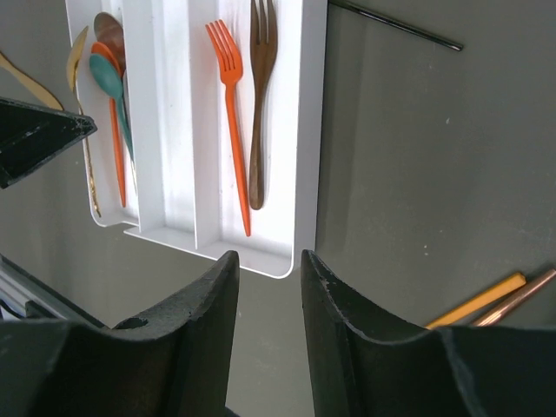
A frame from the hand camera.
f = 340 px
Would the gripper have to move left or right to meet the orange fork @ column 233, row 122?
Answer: Left.
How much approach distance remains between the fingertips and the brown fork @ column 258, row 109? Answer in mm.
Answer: 159 mm.
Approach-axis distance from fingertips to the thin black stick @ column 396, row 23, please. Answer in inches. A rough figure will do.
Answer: 6 in.
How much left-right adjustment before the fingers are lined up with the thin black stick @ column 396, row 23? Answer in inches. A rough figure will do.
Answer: Right: 3 in.
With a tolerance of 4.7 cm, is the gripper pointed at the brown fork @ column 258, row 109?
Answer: Yes.
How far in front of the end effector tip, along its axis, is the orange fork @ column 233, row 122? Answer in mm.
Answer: 161 mm.
